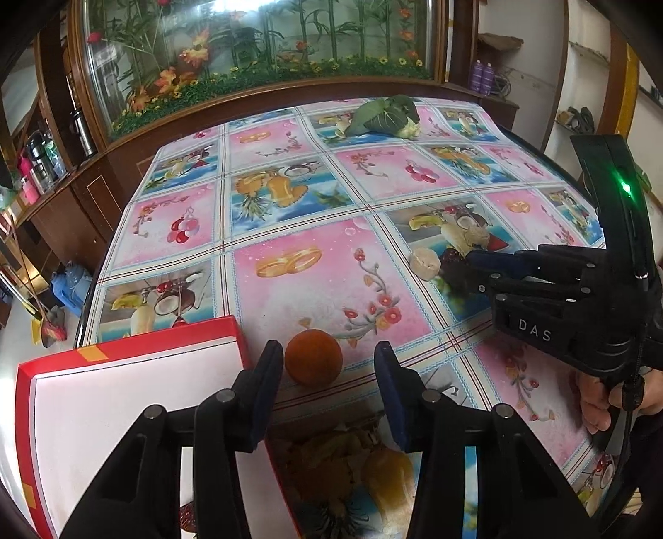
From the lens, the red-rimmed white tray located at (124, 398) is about 0.12 meters away.
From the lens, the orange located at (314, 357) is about 0.13 meters away.
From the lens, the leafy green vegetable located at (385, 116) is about 0.34 meters away.
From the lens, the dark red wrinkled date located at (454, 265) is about 0.17 meters away.
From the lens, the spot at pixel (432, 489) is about 0.04 meters away.
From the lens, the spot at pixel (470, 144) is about 0.37 meters away.
